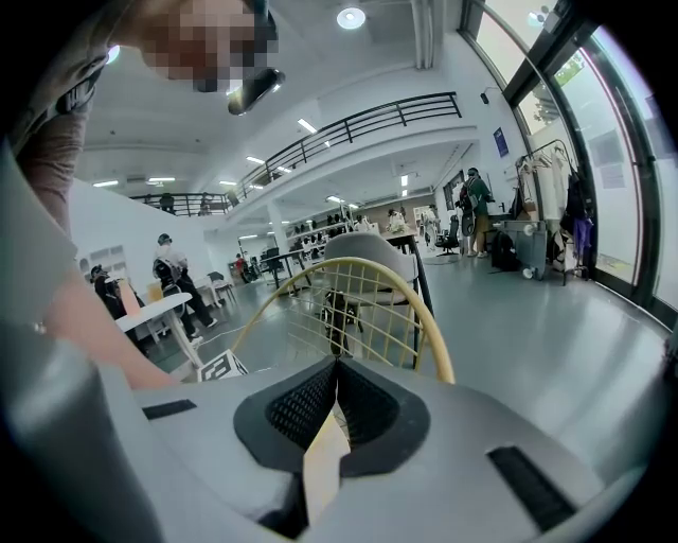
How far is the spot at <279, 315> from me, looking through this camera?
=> 78.3 in
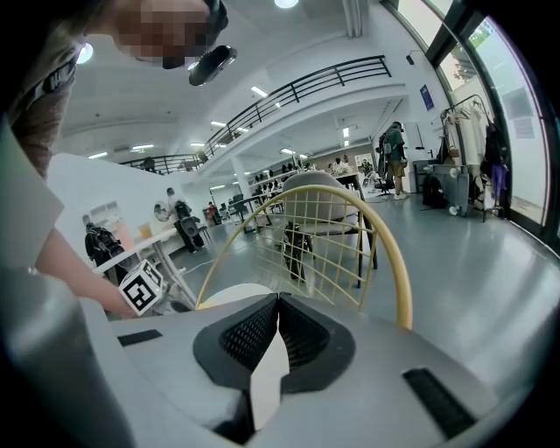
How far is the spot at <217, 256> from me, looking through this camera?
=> 80.9 in
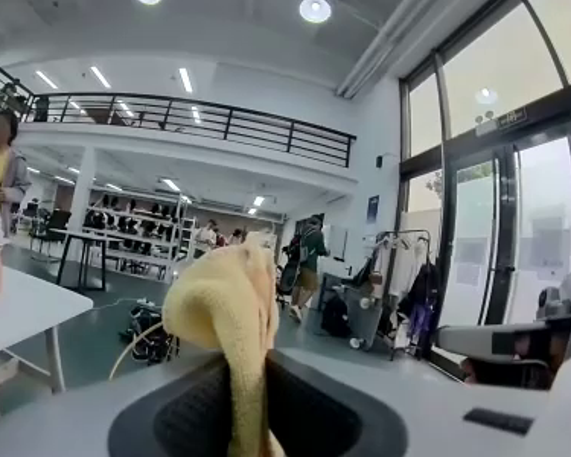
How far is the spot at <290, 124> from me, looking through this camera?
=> 177.0 in
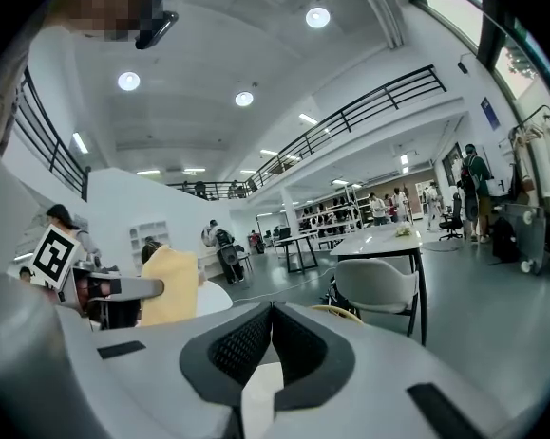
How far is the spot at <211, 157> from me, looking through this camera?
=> 257.5 in
